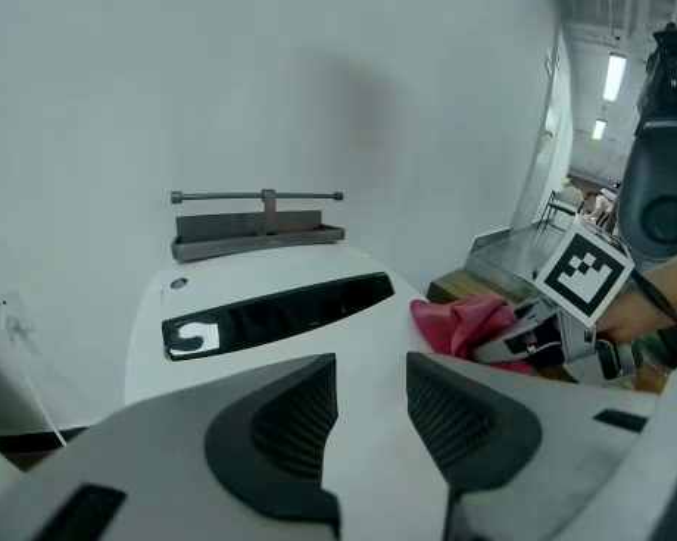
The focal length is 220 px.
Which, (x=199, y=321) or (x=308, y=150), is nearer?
(x=199, y=321)

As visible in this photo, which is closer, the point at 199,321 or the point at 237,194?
the point at 199,321

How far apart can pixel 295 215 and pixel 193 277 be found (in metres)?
0.242

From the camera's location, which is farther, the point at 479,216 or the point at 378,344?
the point at 479,216

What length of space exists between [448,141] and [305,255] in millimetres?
635

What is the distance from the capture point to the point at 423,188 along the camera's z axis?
0.656 meters

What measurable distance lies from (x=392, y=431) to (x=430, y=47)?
0.801 m

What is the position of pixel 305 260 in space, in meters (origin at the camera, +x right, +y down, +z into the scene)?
(-0.051, -0.014, 0.341)

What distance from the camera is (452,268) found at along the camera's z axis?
3.621ft

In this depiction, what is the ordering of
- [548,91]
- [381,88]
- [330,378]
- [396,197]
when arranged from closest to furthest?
[330,378]
[381,88]
[396,197]
[548,91]

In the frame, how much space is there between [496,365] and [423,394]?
0.201 m

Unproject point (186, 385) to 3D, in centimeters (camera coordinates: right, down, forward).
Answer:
(-13.9, 10.6, 17.7)

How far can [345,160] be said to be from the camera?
1.517 feet

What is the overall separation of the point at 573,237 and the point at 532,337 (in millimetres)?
108

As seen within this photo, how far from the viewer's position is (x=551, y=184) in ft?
6.566

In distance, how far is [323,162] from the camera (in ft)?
1.433

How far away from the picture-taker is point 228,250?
0.316 meters

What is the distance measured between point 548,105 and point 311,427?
232.2 centimetres

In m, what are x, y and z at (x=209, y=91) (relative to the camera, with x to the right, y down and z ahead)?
(-0.213, -0.270, 0.267)

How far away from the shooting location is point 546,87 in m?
0.919

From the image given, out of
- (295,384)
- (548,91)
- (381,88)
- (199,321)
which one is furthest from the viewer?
(548,91)

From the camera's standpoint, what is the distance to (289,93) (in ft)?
1.078

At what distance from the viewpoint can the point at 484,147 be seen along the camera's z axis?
29.87 inches
